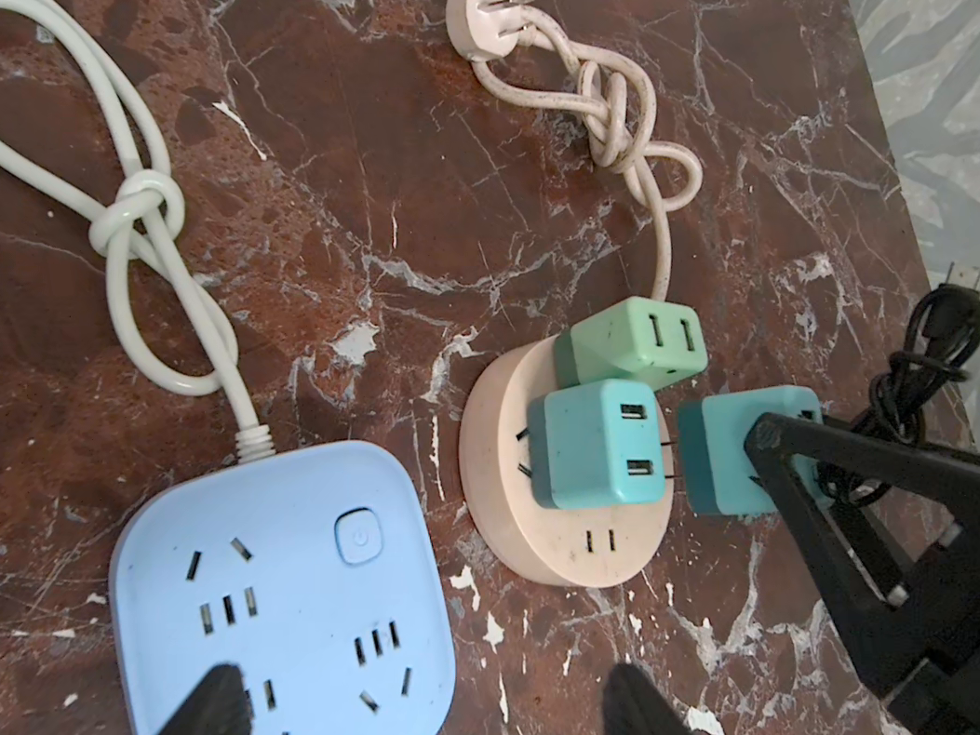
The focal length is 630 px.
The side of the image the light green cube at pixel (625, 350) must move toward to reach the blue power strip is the left.
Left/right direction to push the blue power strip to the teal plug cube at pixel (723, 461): right.
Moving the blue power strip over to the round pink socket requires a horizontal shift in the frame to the right.
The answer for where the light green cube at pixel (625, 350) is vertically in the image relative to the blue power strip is up.
